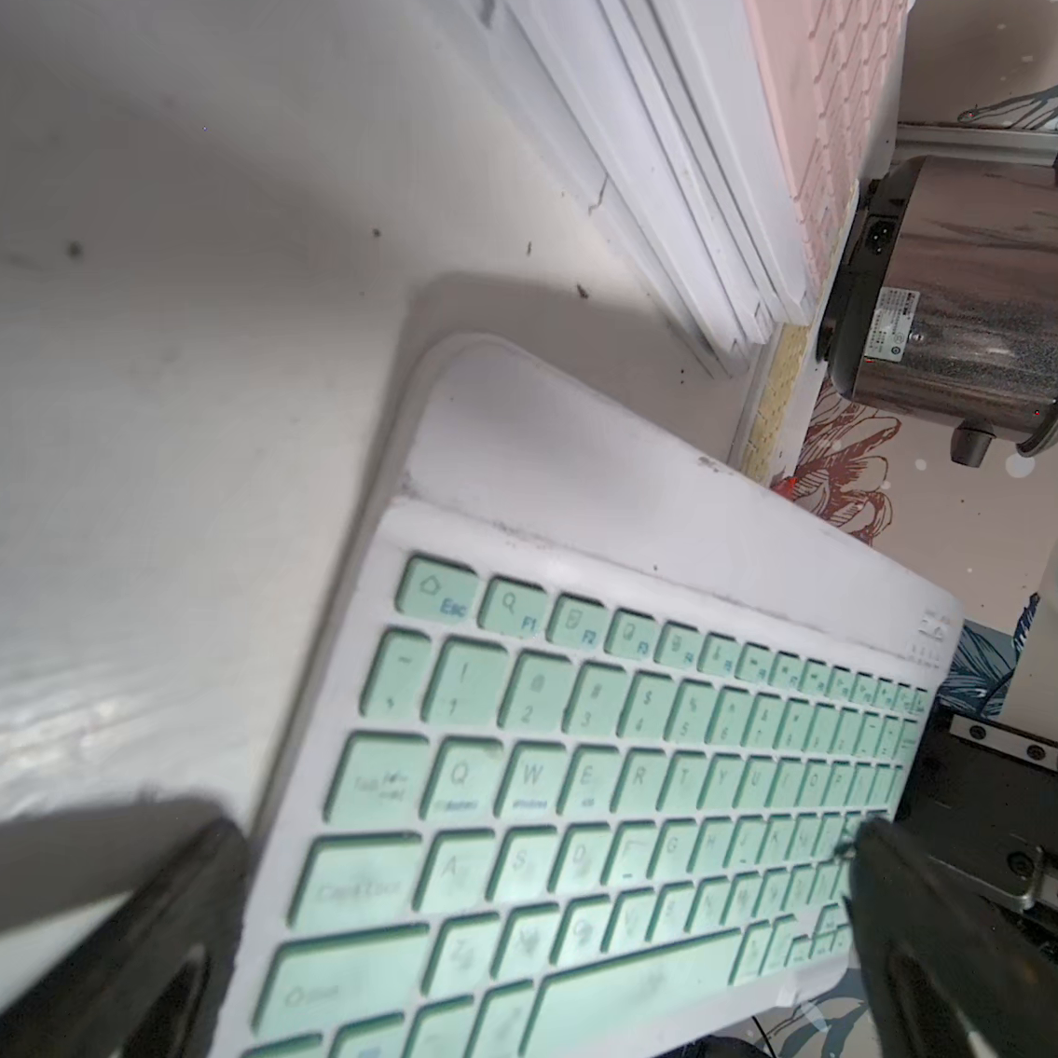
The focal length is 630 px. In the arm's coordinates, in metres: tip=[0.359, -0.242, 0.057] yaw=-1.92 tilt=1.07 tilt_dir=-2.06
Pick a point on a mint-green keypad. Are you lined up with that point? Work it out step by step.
Mint-green keypad: at (438, 587)
Where the gripper would land if lowered vertically: (426, 774)
Error right in the picture ≈ 0.015 m
Error up in the picture ≈ 0.024 m
Picture right, in the arm's axes = (cos(yaw), sin(yaw)) = (cos(-1.92), sin(-1.92)) = (-0.342, -0.940)
Picture up, in the arm's axes = (-sin(yaw), cos(yaw)) = (0.940, -0.342)
Move = error right × picture right + error up × picture up = 0.015 × (-0.342, -0.940) + 0.024 × (0.940, -0.342) = (0.017, -0.022) m
Target = tip + move = (0.359, -0.242) + (0.017, -0.022) = (0.376, -0.264) m
Length of the move = √(0.017² + (-0.022)²) = 0.028 m
Lined up (within 0.02 m)? 0.028 ≥ 0.02, so no
